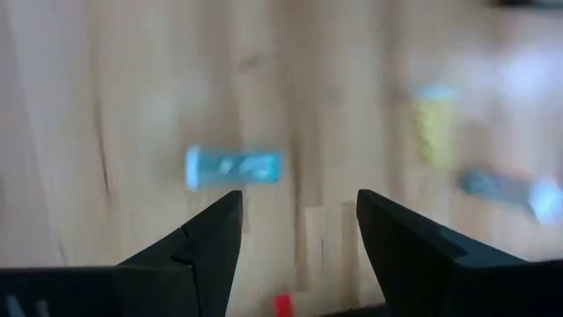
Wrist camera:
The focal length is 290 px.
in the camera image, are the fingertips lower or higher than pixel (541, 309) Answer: higher
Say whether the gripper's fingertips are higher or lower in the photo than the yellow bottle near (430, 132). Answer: lower
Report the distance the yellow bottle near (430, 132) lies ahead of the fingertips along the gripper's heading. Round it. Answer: around 13 centimeters
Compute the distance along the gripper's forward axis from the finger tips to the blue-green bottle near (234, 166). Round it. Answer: around 10 centimeters
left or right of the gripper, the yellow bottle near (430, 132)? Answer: right
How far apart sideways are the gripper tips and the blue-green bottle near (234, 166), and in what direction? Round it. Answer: 4 centimeters to the left
